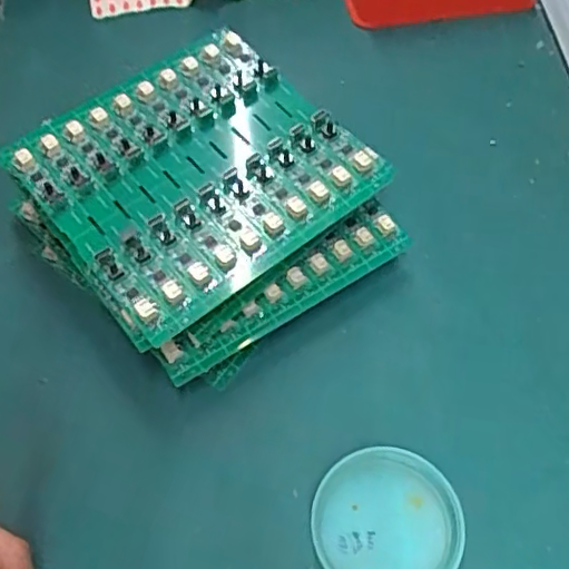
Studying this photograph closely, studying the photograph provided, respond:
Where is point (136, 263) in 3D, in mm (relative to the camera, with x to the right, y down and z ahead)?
(-67, -10, 298)

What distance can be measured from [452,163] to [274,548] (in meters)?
0.239

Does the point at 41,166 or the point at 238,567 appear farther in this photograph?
the point at 41,166

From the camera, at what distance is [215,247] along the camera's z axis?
0.301 m

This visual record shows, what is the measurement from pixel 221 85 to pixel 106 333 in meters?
0.142

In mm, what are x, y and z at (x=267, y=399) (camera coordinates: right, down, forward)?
(-8, 56, 320)

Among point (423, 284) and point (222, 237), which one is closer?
point (222, 237)

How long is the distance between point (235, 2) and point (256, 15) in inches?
0.70

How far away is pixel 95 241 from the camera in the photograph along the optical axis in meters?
0.303

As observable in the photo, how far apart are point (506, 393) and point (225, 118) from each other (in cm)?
19.9

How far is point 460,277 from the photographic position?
0.354 metres

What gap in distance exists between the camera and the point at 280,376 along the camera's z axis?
326mm

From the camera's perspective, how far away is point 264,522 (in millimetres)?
293

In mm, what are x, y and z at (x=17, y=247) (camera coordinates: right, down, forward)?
(-146, -20, 363)

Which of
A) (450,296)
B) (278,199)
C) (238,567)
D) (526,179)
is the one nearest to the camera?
(238,567)

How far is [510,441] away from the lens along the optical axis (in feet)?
1.024

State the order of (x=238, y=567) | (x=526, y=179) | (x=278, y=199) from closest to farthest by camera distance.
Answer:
(x=238, y=567) → (x=278, y=199) → (x=526, y=179)

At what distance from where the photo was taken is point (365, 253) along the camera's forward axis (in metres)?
0.335

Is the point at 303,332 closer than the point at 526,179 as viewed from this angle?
Yes

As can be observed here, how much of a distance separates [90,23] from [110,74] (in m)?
0.048

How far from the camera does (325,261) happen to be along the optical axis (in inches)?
13.03

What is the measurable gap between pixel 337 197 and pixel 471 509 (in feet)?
0.513

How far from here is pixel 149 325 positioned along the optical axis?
282 millimetres
